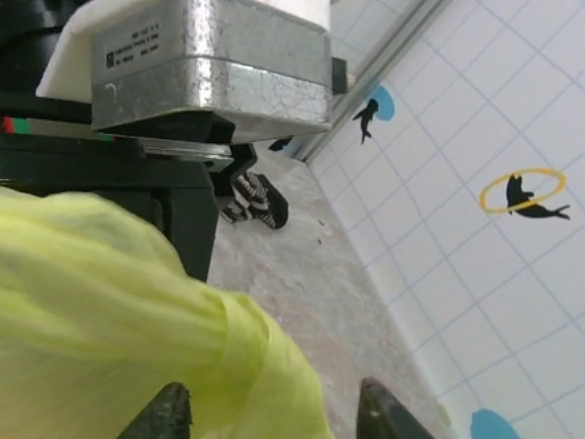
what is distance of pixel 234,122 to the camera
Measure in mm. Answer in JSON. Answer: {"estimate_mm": 105}
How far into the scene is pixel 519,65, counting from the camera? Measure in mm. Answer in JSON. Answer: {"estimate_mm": 715}
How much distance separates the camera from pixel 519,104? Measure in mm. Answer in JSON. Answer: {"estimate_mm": 706}
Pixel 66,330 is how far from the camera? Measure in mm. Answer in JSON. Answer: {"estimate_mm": 105}
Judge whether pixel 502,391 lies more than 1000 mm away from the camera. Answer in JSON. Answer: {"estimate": false}
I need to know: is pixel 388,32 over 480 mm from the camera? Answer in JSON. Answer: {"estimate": true}
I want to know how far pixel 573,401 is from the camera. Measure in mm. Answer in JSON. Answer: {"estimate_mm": 588}
